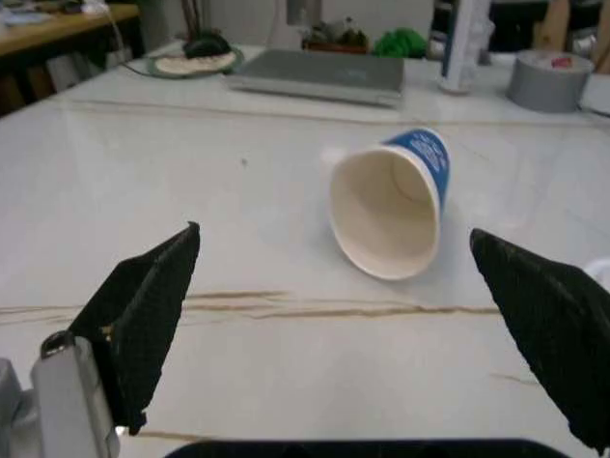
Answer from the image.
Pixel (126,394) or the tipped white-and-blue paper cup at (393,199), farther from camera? The tipped white-and-blue paper cup at (393,199), I'd say.
